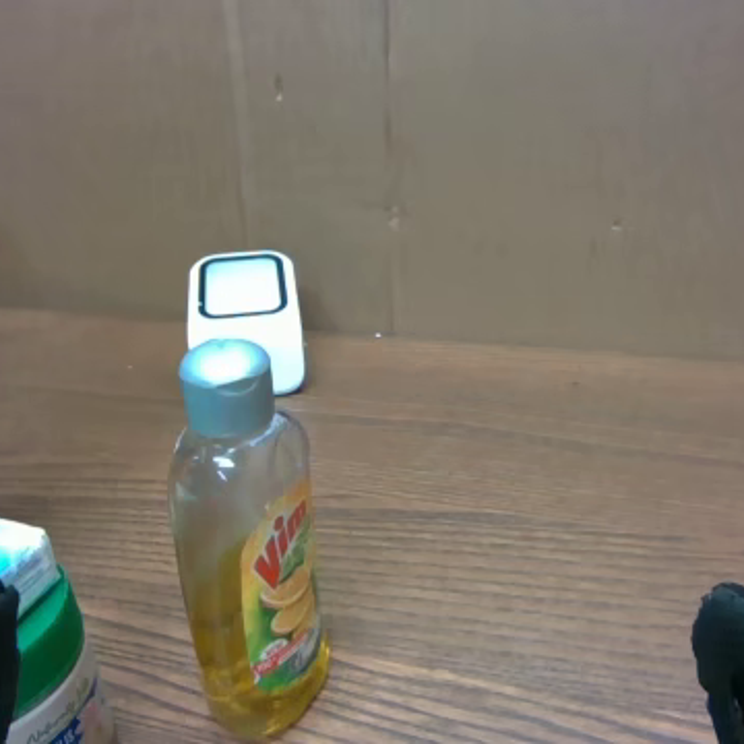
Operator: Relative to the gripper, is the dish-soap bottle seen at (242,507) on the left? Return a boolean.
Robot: True
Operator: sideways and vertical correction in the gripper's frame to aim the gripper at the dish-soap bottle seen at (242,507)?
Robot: Left by 47mm, down by 70mm
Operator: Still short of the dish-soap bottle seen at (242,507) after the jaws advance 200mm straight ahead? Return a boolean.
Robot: False
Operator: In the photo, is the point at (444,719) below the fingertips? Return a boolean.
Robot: True
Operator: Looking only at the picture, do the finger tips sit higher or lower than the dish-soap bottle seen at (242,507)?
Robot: Lower
